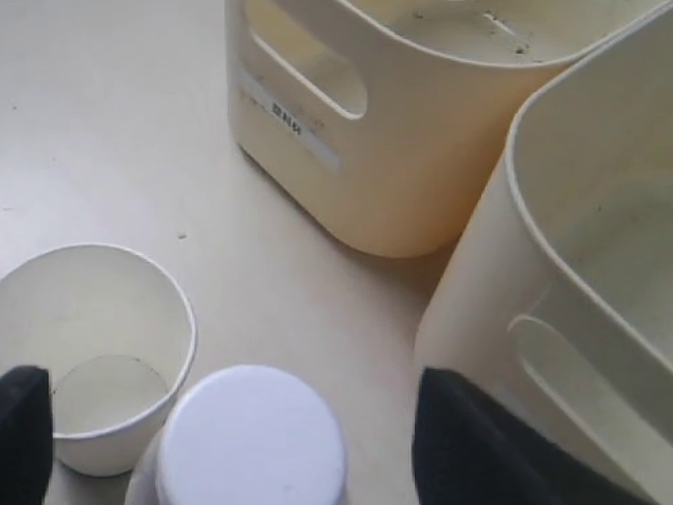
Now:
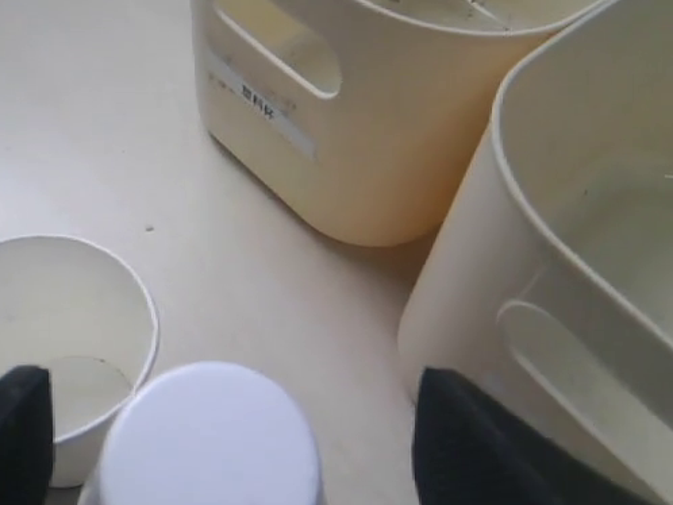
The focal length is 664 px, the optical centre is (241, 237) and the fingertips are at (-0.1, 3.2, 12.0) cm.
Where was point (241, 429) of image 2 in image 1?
[278, 423]
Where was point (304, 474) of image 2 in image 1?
[331, 466]
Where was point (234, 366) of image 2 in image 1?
[271, 369]
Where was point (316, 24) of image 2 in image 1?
[345, 51]
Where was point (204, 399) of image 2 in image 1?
[248, 396]
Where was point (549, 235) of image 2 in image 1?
[554, 257]
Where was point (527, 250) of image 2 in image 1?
[535, 269]
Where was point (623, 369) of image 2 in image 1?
[623, 384]
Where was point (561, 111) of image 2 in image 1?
[573, 136]
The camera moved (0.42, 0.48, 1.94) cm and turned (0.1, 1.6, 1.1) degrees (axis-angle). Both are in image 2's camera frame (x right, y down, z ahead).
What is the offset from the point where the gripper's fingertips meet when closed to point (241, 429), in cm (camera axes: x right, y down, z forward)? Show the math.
Match in image 1: (278, 423)
Lens distortion: small
With the camera's turn undone = (278, 423) rotated by (-0.1, -1.6, -1.1) degrees = (263, 423)
Disparity in x = 263 - 241 = 22 px
Pixels from centre = 263 - 241 = 22 px
Depth = (focal length × move right - pixels from centre × move ahead) / disparity = (664 × 0.42 - 22 × 1.94) / 22 = (278.88 - 42.68) / 22 = 236.2 / 22 = 10.7 cm
Right of the camera = (x - centre x) × depth / focal length = (241 - 241) × 10.7 / 664 = 0.0 cm
Down from the camera = (y - centre y) × depth / focal length = (429 - 237) × 10.7 / 664 = 3.1 cm
From the fingertips = (right, down, depth) - fingertips = (0.0, 3.1, 10.7) - (-0.1, 3.2, 12.0) = (0.1, -0.1, -1.3) cm
Between the fingers? yes
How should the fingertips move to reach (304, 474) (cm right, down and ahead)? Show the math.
Match in image 1: (331, 466)
Lens distortion: small, but there's too little parallax to triangulate reliably
Depth ≈ 10.6 cm
Right of the camera = (x - centre x) × depth / focal length = (304 - 241) × 10.6 / 664 = 1.0 cm
Down from the camera = (y - centre y) × depth / focal length = (474 - 237) × 10.6 / 664 = 3.8 cm
From the fingertips = (right, down, depth) - fingertips = (1.0, 3.8, 10.6) - (-0.1, 3.2, 12.0) = (1.1, 0.6, -1.4) cm
Between the fingers? yes
